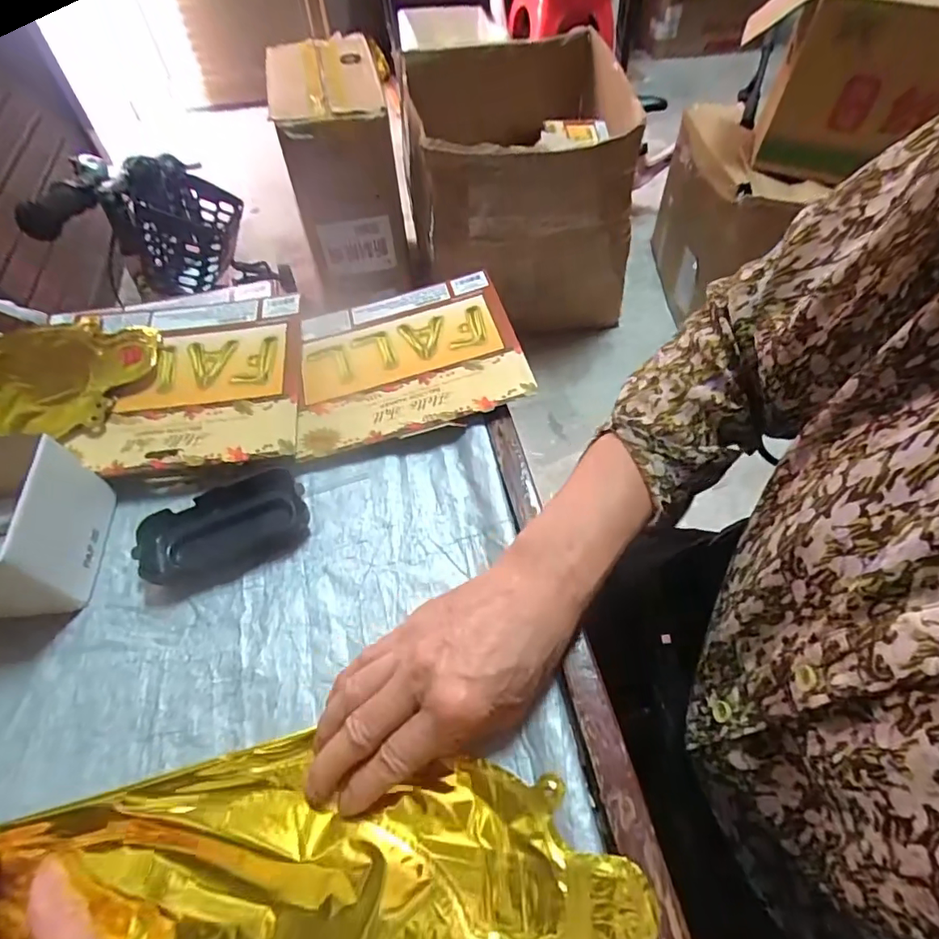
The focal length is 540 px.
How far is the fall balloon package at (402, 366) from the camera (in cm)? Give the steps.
Endpoints: (296, 435), (531, 369)
Actual span ≈ 20.5 cm
Span in pixels = sqrt((531 - 296)^2 + (435 - 369)^2) = 244 px
Distance = focal length * actual span / span in pixels = 540 * 20.5 / 244 = 45.4 cm
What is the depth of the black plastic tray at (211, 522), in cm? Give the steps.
Endpoints: (137, 567), (304, 498)
Actual span ≈ 12.7 cm
Span in pixels = sqrt((304 - 137)^2 + (567 - 498)^2) = 181 px
Distance = focal length * actual span / span in pixels = 540 * 12.7 / 181 = 37.9 cm
